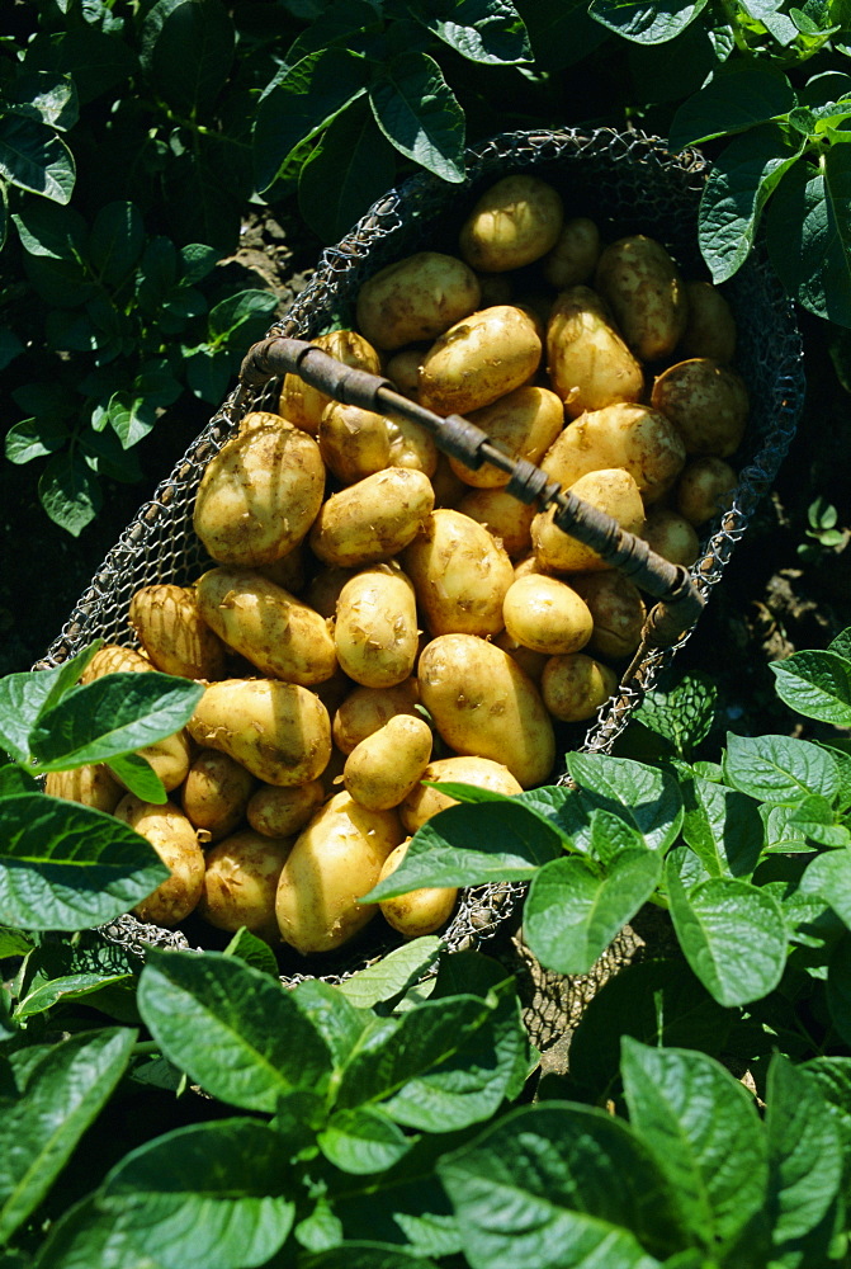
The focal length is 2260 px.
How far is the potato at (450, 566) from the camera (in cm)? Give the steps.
Opposite edges: (451, 509), (451, 633)
Physical size: about 6.2 cm
Size in the image = 633 - 509 = 124 px
Distance from the camera = focal length * physical size / size in the image = 2260 * 6.2 / 124 = 113.0 cm
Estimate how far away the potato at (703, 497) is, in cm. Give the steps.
Opposite edges: (705, 457), (705, 525)
Physical size: about 3.4 cm
Size in the image = 525 - 457 = 68 px
Distance from the camera = focal length * physical size / size in the image = 2260 * 3.4 / 68 = 113.0 cm
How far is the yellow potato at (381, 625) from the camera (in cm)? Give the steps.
Opposite edges: (378, 565), (377, 688)
Physical size: about 6.0 cm
Size in the image = sqrt((378 - 377)^2 + (688 - 565)^2) = 123 px
Distance from the camera = focal length * physical size / size in the image = 2260 * 6.0 / 123 = 110.2 cm
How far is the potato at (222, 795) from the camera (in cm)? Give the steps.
Opposite edges: (238, 764), (205, 840)
Physical size: about 4.1 cm
Size in the image = sqrt((238 - 205)^2 + (840 - 764)^2) = 83 px
Distance from the camera = focal length * physical size / size in the image = 2260 * 4.1 / 83 = 111.6 cm
